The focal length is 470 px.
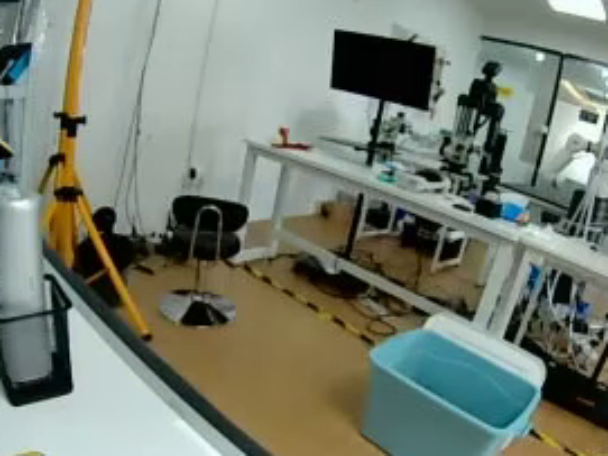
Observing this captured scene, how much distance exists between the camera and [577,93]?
481.0 cm

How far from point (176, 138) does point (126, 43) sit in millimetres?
701

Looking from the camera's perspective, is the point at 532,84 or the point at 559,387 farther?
the point at 532,84

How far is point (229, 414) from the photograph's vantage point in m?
1.554

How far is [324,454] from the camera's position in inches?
56.51

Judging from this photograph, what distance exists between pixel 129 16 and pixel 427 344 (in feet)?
7.576

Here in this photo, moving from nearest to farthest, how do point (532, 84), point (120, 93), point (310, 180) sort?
point (120, 93) → point (310, 180) → point (532, 84)

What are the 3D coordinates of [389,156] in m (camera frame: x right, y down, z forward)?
(0.512, -0.437, 2.812)

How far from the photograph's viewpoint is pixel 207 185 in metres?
3.210

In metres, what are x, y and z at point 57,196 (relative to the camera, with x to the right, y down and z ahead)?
(-1.015, -0.142, 1.761)

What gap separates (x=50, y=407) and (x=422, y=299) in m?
2.264

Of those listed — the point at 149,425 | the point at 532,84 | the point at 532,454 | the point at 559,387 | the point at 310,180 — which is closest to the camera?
the point at 149,425

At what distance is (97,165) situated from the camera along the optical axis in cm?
254.8

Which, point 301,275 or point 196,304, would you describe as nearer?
point 196,304

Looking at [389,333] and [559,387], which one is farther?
[389,333]

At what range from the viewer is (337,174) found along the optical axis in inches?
86.71

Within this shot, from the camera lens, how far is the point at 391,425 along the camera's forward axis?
4.718 feet

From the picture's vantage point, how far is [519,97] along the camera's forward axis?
5283 millimetres

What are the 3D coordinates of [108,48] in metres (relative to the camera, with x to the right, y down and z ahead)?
(-1.095, -1.019, 2.369)

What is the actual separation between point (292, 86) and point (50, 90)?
187.2cm

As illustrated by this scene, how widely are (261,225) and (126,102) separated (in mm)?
1345

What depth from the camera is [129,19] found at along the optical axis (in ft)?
7.850

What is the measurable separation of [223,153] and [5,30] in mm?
1765
